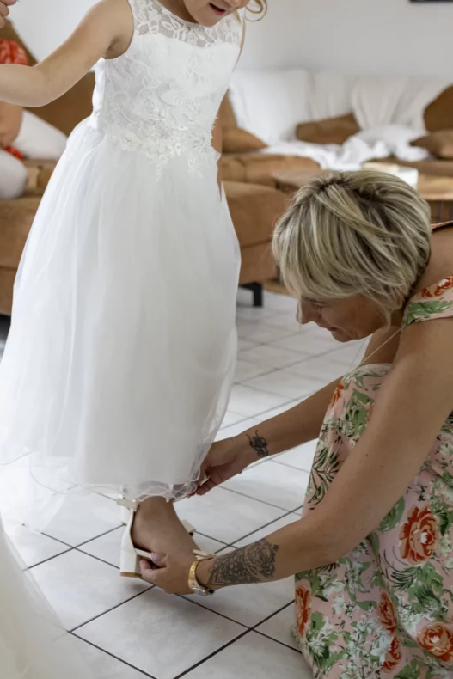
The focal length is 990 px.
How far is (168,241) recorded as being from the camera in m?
1.89

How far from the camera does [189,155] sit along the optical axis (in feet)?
6.46

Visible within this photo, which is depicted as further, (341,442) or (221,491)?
(221,491)

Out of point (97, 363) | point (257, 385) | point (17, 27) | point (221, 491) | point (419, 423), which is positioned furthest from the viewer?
point (17, 27)

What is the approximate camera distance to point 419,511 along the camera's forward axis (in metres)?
1.50

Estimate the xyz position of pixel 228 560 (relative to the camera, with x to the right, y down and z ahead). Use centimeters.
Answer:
(0, 35, 161)

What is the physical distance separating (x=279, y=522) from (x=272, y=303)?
7.14 feet

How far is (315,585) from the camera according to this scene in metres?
1.62

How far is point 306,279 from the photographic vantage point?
145 cm

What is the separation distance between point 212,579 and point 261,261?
219 centimetres

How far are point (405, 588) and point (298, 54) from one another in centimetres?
572

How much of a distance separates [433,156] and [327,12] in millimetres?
1704

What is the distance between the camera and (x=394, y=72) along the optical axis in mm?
6332

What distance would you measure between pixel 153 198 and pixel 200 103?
241 mm

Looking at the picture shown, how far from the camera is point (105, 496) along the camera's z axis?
7.57 ft

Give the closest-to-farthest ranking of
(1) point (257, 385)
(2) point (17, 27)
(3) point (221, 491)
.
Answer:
(3) point (221, 491)
(1) point (257, 385)
(2) point (17, 27)

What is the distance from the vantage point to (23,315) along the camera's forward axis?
194 centimetres

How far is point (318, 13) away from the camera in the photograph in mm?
6592

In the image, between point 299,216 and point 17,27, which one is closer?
point 299,216

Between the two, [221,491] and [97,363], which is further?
[221,491]

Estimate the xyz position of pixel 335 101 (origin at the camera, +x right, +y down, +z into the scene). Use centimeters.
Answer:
(68, -148, 612)

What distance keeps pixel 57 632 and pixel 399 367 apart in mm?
611

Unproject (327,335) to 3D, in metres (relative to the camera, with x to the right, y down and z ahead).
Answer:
(0.39, -0.02, 3.83)
